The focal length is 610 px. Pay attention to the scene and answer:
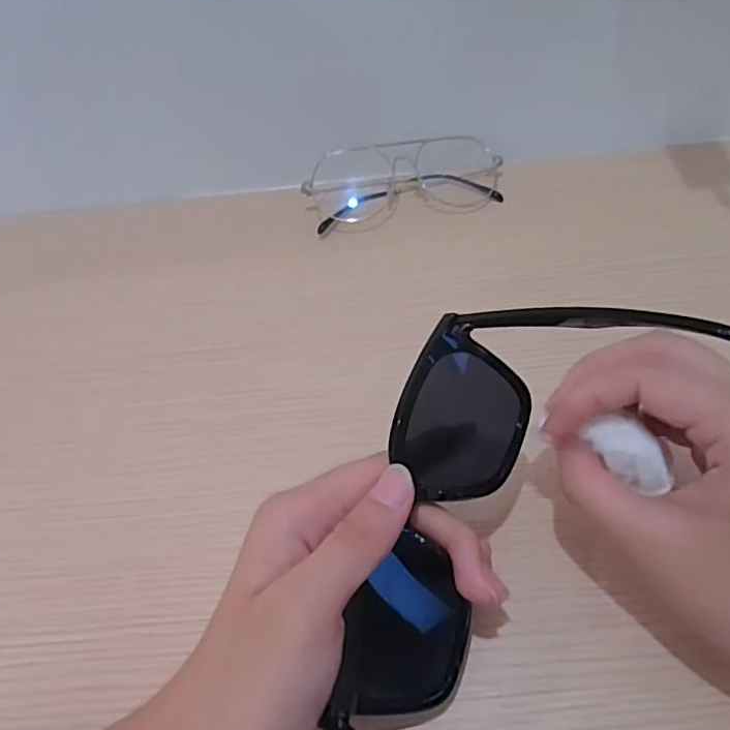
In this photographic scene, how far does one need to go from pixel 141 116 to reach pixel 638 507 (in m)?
0.801

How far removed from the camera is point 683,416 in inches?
8.04

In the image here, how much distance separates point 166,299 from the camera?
1.208 feet

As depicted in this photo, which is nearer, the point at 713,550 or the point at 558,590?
the point at 713,550

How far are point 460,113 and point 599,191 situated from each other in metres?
0.437

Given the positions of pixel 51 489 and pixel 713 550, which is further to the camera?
pixel 51 489

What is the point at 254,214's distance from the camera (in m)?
0.416

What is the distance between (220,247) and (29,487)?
17.8cm

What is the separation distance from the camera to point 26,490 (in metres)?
0.309

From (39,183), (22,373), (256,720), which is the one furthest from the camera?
(39,183)

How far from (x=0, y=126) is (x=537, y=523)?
742 millimetres

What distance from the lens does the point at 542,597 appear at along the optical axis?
0.830ft

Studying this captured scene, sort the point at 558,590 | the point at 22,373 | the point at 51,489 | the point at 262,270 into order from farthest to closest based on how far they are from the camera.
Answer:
the point at 262,270 > the point at 22,373 > the point at 51,489 > the point at 558,590

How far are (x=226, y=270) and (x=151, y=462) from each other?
0.132 meters

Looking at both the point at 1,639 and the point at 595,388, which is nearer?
the point at 595,388

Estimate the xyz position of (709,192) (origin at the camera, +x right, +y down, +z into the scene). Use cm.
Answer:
(22.0, -11.0, 38.2)

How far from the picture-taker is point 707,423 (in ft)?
0.651

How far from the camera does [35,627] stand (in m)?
0.270

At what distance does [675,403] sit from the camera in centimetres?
20.6

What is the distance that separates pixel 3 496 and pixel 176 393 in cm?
9.6

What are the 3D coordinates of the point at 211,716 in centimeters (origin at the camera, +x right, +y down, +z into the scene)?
(-4.7, 10.9, 19.0)

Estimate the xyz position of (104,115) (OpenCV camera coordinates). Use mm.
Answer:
(-331, -319, 785)

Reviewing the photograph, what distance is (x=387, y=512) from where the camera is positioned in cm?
21.2
